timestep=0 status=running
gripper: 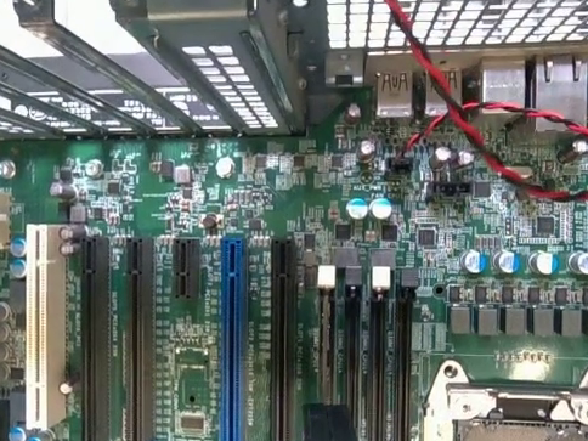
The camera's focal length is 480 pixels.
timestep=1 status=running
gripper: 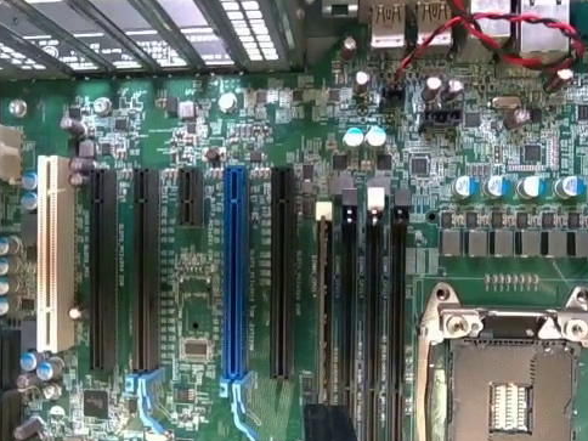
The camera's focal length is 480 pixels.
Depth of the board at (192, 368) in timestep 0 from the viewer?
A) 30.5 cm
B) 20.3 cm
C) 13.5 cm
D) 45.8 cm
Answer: B) 20.3 cm
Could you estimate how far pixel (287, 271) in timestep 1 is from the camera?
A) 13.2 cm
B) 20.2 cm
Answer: B) 20.2 cm
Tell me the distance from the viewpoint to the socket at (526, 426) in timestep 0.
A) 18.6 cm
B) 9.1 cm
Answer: A) 18.6 cm
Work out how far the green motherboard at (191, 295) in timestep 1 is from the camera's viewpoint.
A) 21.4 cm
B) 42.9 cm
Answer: A) 21.4 cm
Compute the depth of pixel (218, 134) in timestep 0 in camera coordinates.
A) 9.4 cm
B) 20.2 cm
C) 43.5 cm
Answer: B) 20.2 cm
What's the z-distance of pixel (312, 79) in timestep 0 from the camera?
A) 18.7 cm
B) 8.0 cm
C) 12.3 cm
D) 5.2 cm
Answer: A) 18.7 cm
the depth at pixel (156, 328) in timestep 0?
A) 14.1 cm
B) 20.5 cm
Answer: B) 20.5 cm
